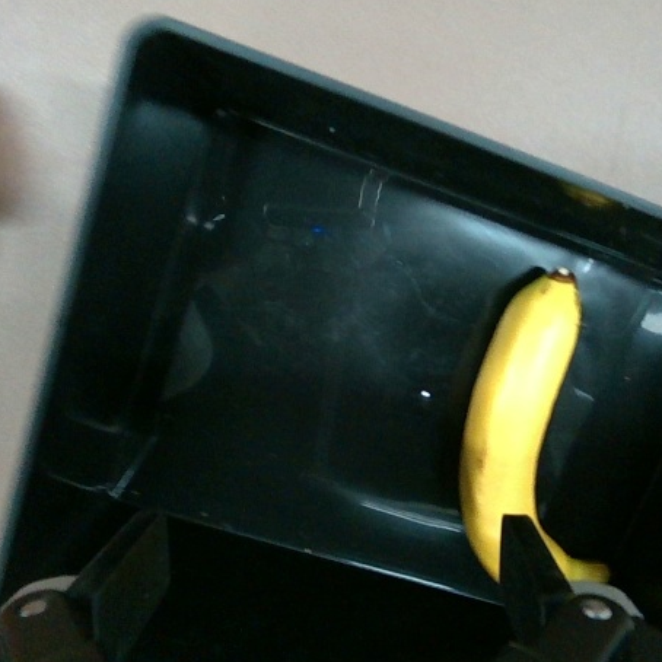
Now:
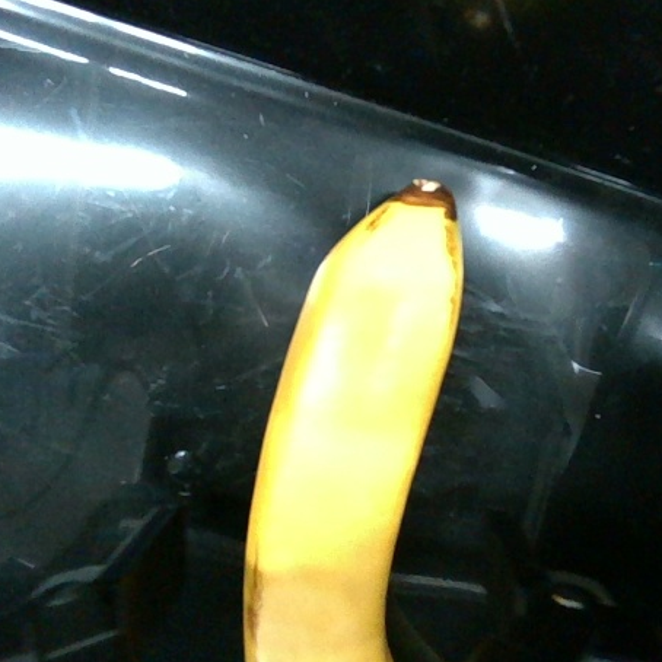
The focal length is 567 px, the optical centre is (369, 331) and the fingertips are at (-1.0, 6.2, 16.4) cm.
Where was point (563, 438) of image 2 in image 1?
[600, 382]
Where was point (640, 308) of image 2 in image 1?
[642, 314]
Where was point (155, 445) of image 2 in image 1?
[409, 388]
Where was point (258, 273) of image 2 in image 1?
[468, 304]
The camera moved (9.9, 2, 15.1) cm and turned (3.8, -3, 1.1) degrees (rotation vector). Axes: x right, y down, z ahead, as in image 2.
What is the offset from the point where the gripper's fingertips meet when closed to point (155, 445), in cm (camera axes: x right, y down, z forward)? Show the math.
In image 1: (409, 388)
Lens distortion: small
With the camera's turn undone = (409, 388) rotated by (-3.8, 3, -1.1) degrees = (441, 426)
Disparity in x = 441 - 155 = 286 px
Pixels from centre = 441 - 369 = 72 px
Depth = (focal length · move right - pixels from centre · move ahead) / disparity = (567 · 9.9 - 72 · 15.1) / 286 = (5613.3 - 1087.2) / 286 = 4526.1 / 286 = 15.8 cm
Right of the camera = (x - centre x) · depth / focal length = (155 - 369) · 15.8 / 567 = -6.0 cm
Down from the camera = (y - centre y) · depth / focal length = (445 - 331) · 15.8 / 567 = 3.2 cm
Offset = (right, down, depth) - fingertips = (-6.0, 3.2, 15.8) - (-1.0, 6.2, 16.4) = (-5.0, -3.0, -0.6) cm
Between the fingers? no
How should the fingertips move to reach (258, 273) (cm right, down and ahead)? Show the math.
In image 1: (468, 304)
Lens distortion: small
With the camera's turn undone = (468, 304) rotated by (-3.8, 3, -1.1) degrees = (499, 339)
Disparity in x = 499 - 258 = 241 px
Pixels from centre = 499 - 369 = 130 px
Depth = (focal length · move right - pixels from centre · move ahead) / disparity = (567 · 9.9 - 130 · 15.1) / 241 = (5613.3 - 1963) / 241 = 3650.3 / 241 = 15.1 cm
Right of the camera = (x - centre x) · depth / focal length = (258 - 369) · 15.1 / 567 = -3.0 cm
Down from the camera = (y - centre y) · depth / focal length = (273 - 331) · 15.1 / 567 = -1.5 cm
Offset = (right, down, depth) - fingertips = (-3.0, -1.5, 15.1) - (-1.0, 6.2, 16.4) = (-2.0, -7.7, -1.3) cm
Between the fingers? no
